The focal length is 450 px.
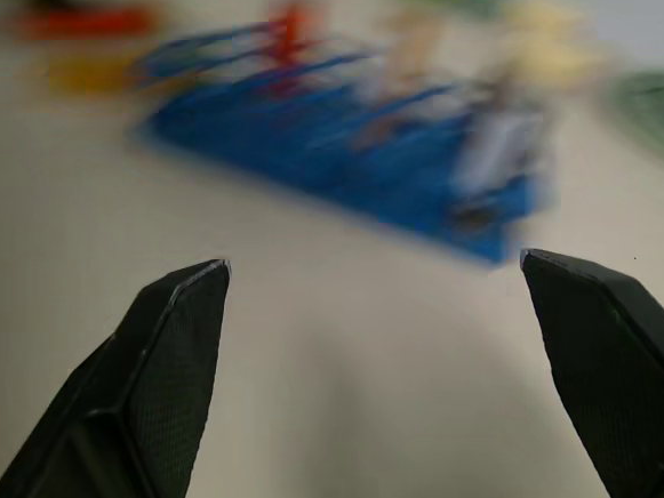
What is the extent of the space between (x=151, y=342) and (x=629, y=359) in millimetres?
70

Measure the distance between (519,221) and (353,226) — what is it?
11.2 centimetres

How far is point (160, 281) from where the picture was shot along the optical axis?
0.263 ft

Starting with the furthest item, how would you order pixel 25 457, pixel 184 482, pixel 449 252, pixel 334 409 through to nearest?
pixel 449 252, pixel 334 409, pixel 184 482, pixel 25 457

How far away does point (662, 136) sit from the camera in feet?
1.41

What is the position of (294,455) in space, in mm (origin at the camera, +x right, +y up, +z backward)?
(-14, -75, -166)

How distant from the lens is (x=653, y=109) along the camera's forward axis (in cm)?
43.3

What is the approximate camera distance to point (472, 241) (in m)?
0.26

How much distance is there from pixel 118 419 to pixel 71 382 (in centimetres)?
1.0

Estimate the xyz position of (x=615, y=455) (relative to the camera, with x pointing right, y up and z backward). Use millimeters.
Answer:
(44, -32, -70)

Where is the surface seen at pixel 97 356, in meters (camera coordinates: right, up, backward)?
(-0.033, -0.015, -0.064)

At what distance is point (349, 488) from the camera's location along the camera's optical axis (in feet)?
0.54

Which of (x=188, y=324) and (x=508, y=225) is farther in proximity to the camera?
(x=508, y=225)

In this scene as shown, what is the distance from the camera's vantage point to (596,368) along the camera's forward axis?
0.07 m

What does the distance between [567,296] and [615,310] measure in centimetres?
1.3

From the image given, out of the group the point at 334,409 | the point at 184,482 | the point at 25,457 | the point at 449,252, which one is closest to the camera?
the point at 25,457

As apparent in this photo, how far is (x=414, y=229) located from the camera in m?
0.27

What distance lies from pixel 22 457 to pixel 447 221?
0.24 meters

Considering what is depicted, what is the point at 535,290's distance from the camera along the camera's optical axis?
3.77 inches

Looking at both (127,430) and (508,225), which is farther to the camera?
(508,225)

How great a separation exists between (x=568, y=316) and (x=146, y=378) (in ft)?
0.23

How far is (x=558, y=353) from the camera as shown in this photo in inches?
3.37
